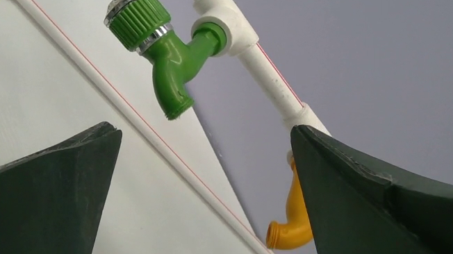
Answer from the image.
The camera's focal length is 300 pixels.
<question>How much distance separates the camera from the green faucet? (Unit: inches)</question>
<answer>Around 7.4 inches.</answer>
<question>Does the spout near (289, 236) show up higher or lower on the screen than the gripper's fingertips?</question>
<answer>In the picture, the spout near (289, 236) appears lower than the gripper's fingertips.</answer>
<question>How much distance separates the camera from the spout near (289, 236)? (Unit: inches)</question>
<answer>Around 8.5 inches.</answer>
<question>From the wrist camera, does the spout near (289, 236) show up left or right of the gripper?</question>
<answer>Confirmed: right.</answer>
